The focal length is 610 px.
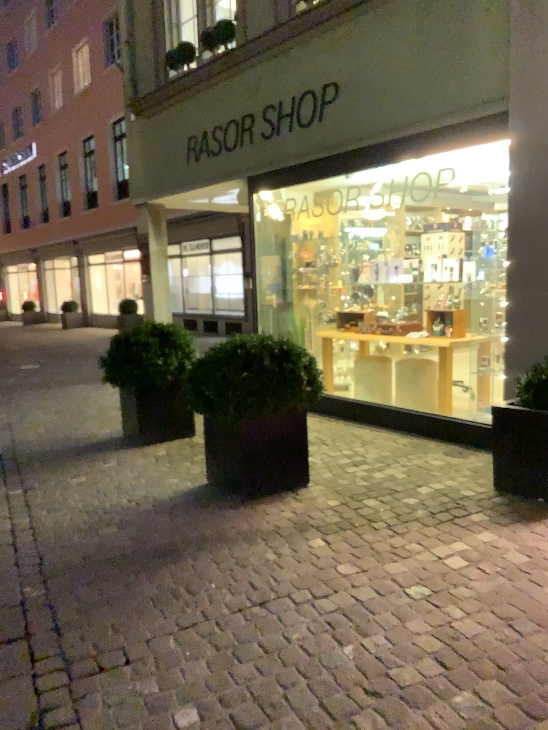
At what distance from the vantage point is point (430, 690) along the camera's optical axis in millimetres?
1910

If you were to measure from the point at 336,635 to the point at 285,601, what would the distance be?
314mm

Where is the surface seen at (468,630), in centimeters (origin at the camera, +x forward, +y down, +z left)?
(221, 99, -71)

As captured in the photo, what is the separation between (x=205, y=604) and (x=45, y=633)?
617 mm

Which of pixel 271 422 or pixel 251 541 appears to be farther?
pixel 271 422

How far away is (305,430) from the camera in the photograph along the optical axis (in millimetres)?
4977

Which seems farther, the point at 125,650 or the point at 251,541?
the point at 251,541

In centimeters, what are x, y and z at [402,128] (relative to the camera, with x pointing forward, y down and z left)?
(468, -175, -99)

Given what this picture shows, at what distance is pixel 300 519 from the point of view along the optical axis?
332 centimetres

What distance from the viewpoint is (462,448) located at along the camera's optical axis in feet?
14.6

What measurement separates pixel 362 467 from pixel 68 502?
191 centimetres

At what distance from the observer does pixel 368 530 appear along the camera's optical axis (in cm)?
312

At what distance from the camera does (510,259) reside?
160 inches

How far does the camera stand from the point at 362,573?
2.67 m

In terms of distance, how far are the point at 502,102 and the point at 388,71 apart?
1048mm

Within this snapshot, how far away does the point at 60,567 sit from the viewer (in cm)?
291

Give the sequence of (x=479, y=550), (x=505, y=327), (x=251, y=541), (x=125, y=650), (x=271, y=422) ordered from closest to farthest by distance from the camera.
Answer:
(x=125, y=650) < (x=479, y=550) < (x=251, y=541) < (x=271, y=422) < (x=505, y=327)

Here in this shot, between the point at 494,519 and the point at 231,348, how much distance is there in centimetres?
173

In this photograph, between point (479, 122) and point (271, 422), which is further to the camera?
point (479, 122)

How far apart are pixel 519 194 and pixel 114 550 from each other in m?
3.28

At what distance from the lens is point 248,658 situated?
2.12 metres

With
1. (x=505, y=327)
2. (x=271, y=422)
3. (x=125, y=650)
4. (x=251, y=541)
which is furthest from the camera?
(x=505, y=327)

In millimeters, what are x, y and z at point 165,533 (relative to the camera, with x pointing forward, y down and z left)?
(3238, 933, 568)
